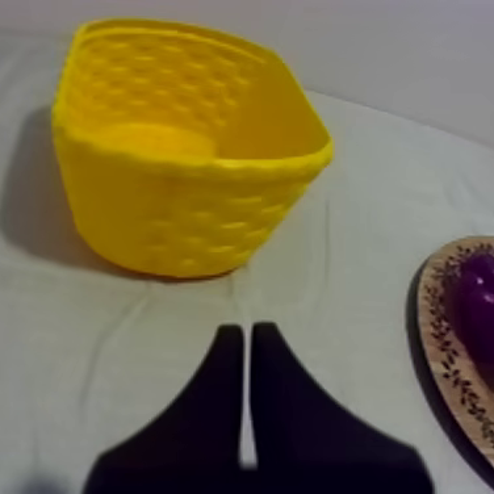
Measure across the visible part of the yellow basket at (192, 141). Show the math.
Physical span ~ 17.1 cm
Edge pixels: (53, 126), (313, 178)
Span in the image = sqrt((313 - 53)**2 + (178 - 126)**2) = 265 px
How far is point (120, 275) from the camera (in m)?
0.37
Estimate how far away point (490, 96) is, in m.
0.69
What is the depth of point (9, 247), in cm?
36.3
